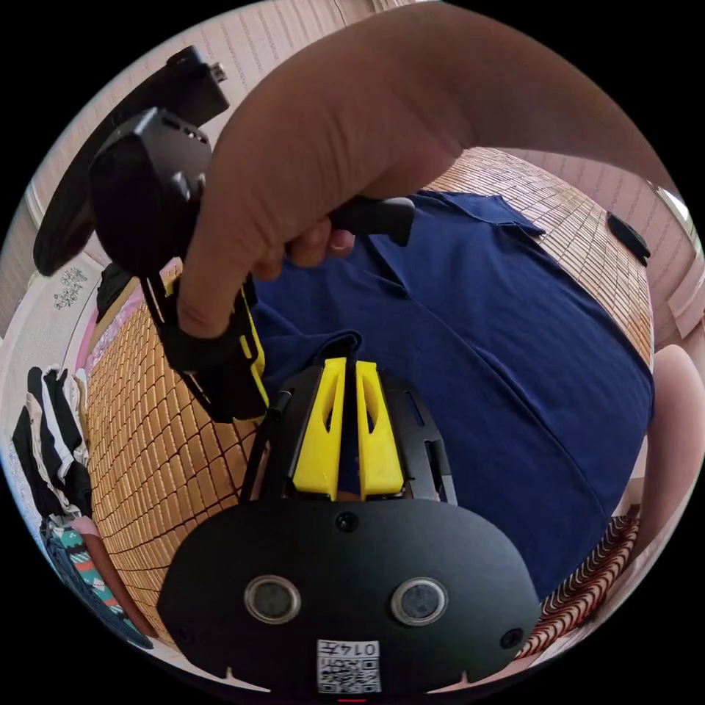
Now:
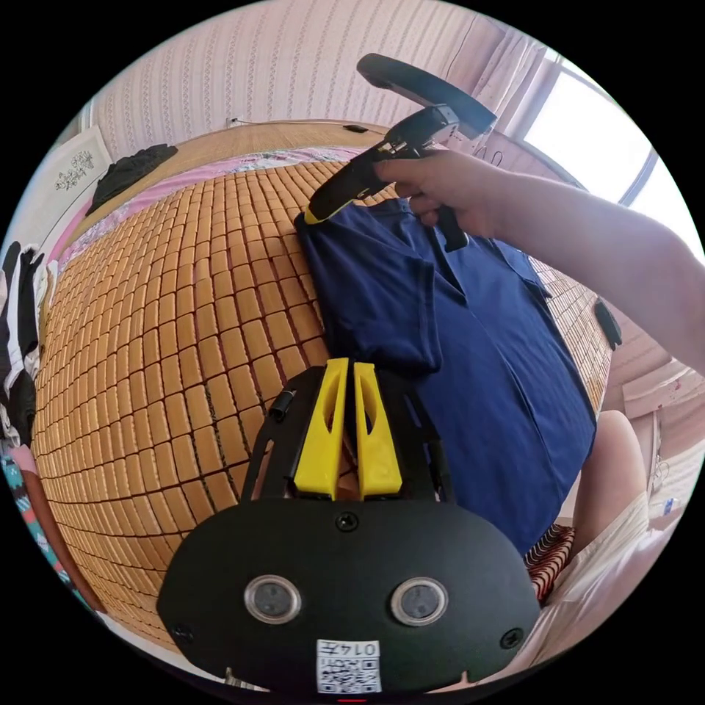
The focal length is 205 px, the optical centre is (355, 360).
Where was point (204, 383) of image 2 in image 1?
[181, 454]
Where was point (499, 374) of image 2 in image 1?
[471, 374]
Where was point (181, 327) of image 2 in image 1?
[164, 412]
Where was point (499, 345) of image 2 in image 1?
[467, 332]
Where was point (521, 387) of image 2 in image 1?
[514, 380]
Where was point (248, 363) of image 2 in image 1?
[202, 433]
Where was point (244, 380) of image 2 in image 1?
[201, 448]
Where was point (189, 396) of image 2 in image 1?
[175, 465]
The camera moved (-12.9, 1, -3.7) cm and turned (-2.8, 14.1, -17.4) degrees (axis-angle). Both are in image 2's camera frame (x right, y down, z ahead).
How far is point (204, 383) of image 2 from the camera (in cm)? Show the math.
Match in image 1: (181, 454)
Lens distortion: too large to triangulate
Depth by eye ~ 15.9 cm
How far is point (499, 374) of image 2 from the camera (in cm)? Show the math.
Match in image 1: (471, 374)
Lens distortion: too large to triangulate
Depth by eye ~ 22.1 cm
